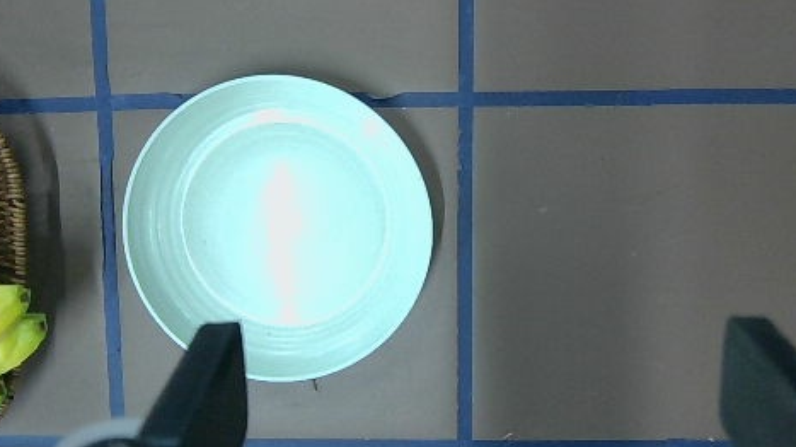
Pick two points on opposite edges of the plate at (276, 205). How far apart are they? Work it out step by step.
True size ~ 19.9 cm
Opposite edges: (137, 160), (420, 291)
Apparent size = sqrt((420 - 137)**2 + (291 - 160)**2) = 312 px
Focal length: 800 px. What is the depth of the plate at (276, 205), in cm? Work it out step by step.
Depth = focal length * true size / apparent size = 800 * 19.9 / 312 = 51.0 cm
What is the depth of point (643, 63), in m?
0.51
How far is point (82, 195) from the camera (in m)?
0.53
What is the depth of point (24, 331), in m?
0.48
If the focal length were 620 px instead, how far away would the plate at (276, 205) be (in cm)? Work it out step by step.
Depth = focal length * true size / apparent size = 620 * 19.9 / 312 = 39.5 cm
